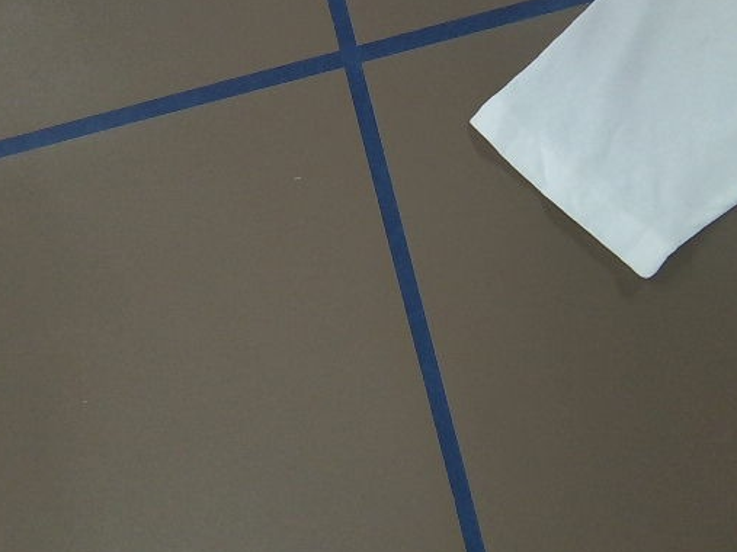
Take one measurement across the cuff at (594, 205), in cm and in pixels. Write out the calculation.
Actual size ~ 12.8 cm
Opposite edges: (480, 112), (663, 262)
Size in pixels = sqrt((663 - 480)**2 + (262 - 112)**2) = 237 px
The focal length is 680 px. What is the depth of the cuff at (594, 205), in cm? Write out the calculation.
Distance = focal length * actual size / size in pixels = 680 * 12.8 / 237 = 36.7 cm
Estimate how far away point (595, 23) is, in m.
0.38
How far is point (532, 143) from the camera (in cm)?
37.5
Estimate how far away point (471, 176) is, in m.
0.38
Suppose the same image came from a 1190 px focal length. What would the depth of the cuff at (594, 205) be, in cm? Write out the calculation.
Distance = focal length * actual size / size in pixels = 1190 * 12.8 / 237 = 64.3 cm
